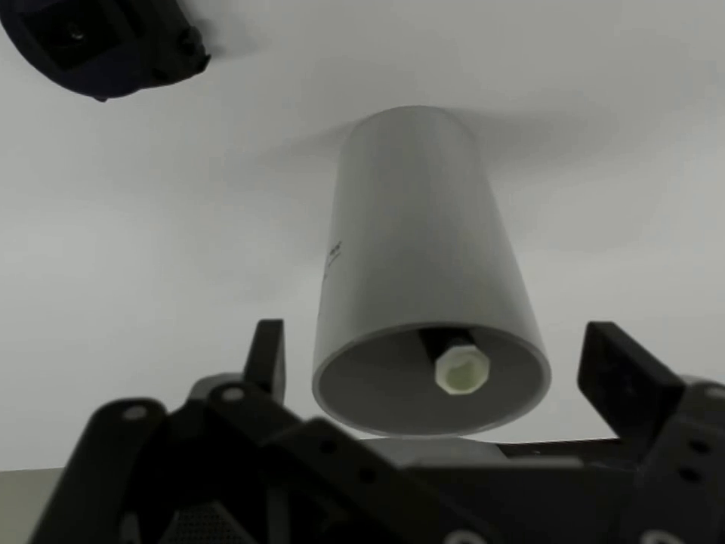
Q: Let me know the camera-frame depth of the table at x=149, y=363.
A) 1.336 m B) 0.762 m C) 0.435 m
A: C)
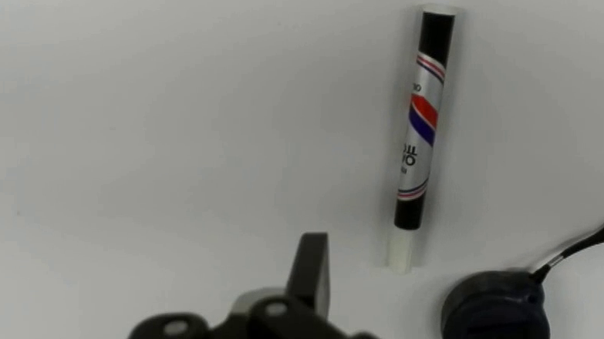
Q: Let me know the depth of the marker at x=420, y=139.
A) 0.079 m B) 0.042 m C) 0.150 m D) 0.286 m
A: D)
